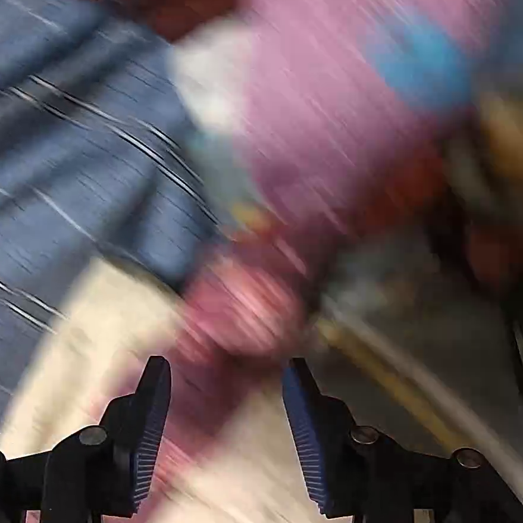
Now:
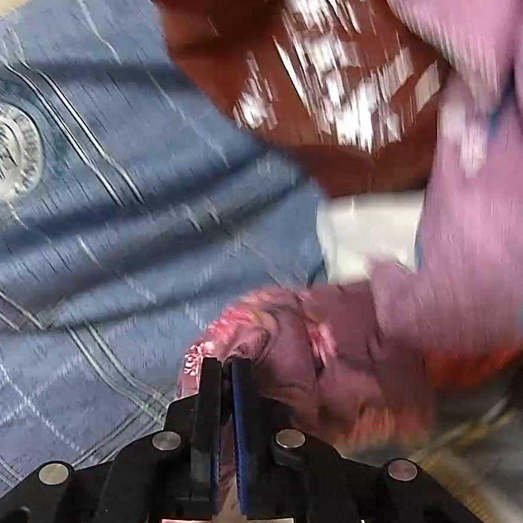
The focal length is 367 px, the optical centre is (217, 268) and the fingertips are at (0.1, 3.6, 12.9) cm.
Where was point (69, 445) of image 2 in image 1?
out of view
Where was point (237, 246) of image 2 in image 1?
[86, 116]
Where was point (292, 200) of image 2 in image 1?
[140, 59]
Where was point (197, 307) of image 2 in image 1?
[54, 193]
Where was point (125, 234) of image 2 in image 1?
out of view
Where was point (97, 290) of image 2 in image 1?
out of view
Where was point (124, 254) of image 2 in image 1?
out of view
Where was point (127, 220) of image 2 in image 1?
out of view
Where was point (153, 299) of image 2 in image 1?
[6, 192]
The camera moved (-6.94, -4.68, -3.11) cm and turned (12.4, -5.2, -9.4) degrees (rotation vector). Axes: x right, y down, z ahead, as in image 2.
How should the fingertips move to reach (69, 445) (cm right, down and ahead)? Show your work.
In image 1: out of view, so can't triangulate
Depth ≈ 26.0 cm
Right of the camera ≈ -12.3 cm
Down from the camera ≈ 14.7 cm
Offset = (right, down, depth) − fingertips = (-12.3, 14.7, 26.0) − (0.1, 3.6, 12.9) = (-12.4, 11.1, 13.1) cm
Between the fingers? no
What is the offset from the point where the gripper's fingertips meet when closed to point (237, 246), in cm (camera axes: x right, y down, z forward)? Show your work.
In image 1: (86, 116)
Lens distortion: too large to triangulate
Depth ≈ 27.9 cm
Right of the camera = (x − centre x) × depth ÷ focal length = (237 − 217) × 27.9 ÷ 367 = 1.5 cm
Down from the camera = (y − centre y) × depth ÷ focal length = (246 − 268) × 27.9 ÷ 367 = -1.7 cm
Offset = (right, down, depth) − fingertips = (1.5, -1.7, 27.9) − (0.1, 3.6, 12.9) = (1.4, -5.3, 15.0) cm
Between the fingers? no
